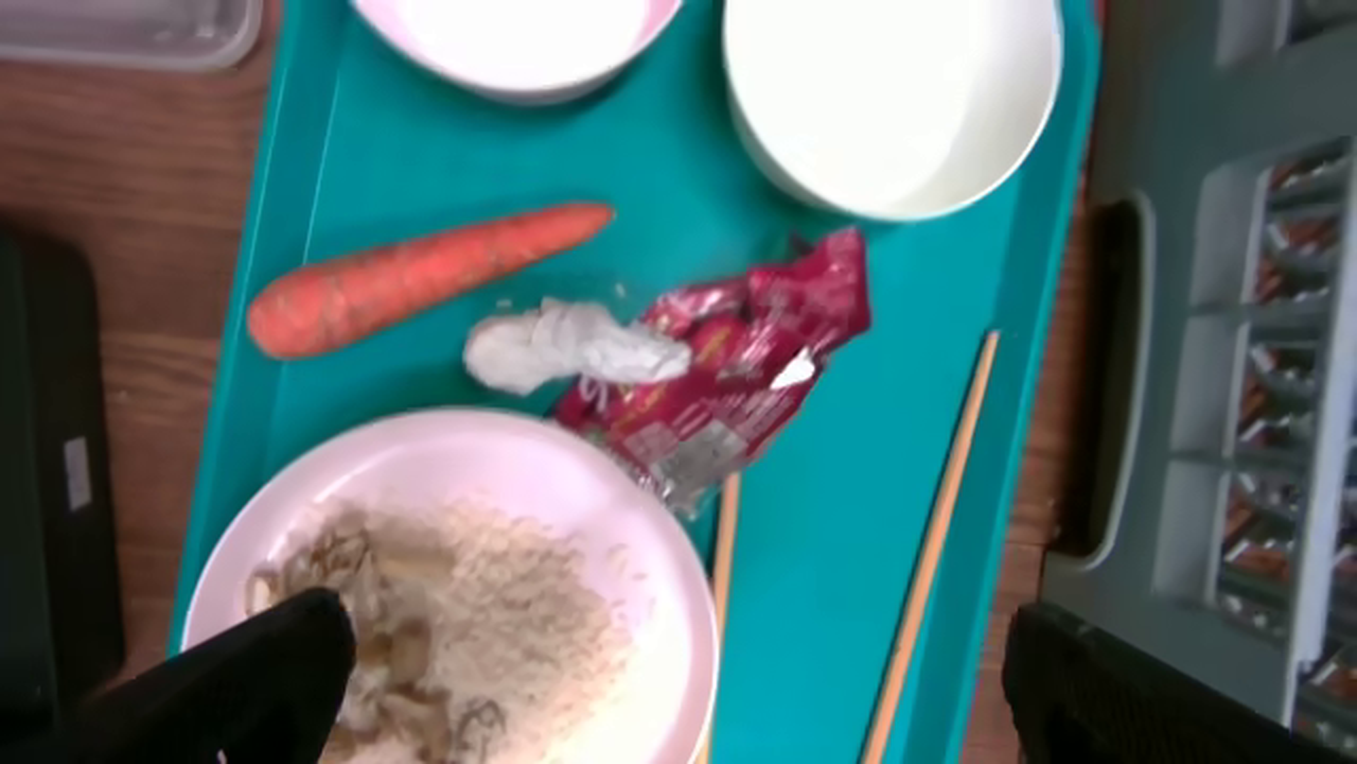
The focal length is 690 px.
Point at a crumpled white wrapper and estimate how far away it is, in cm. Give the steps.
Location: (565, 346)
Edges: (462, 355), (660, 334)
Span in the image = sqrt((660 - 462)^2 + (355 - 334)^2) = 199 px
Real span ≈ 6.8 cm
Distance = focal length * real span / span in the image = 690 * 6.8 / 199 = 23.6 cm
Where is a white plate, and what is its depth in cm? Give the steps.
Location: (635, 554)
Edges: (198, 586), (707, 586)
Span in the image = 707 - 198 = 509 px
Real span ≈ 17.6 cm
Distance = focal length * real span / span in the image = 690 * 17.6 / 509 = 23.9 cm
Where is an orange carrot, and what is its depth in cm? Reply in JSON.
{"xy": [425, 276], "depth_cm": 23.6}
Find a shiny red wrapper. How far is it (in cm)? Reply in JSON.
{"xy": [730, 372], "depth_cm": 25.2}
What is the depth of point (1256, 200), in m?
0.233
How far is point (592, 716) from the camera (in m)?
0.261
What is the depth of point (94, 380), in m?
0.239
